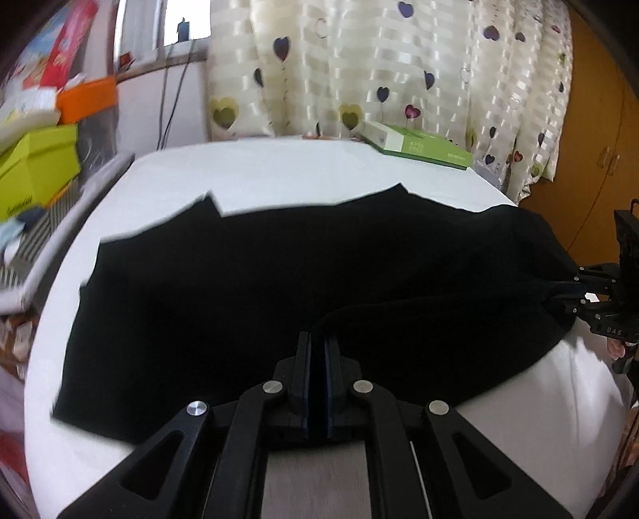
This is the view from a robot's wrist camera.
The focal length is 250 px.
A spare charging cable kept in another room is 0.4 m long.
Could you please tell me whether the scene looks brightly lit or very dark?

Brightly lit.

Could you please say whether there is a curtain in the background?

Yes, there is a curtain in the background.

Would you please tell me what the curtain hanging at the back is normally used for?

It is normally used to cover a window for privacy or to block light.

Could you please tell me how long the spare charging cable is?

0.4 m.

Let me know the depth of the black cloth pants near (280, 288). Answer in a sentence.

I'd say 0.144 metres.

